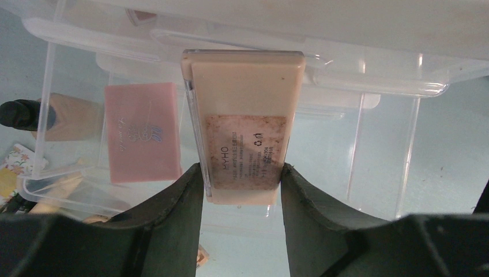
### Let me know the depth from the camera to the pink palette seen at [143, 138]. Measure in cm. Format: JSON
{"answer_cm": 18.2}

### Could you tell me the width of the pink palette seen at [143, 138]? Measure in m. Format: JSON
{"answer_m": 0.052}

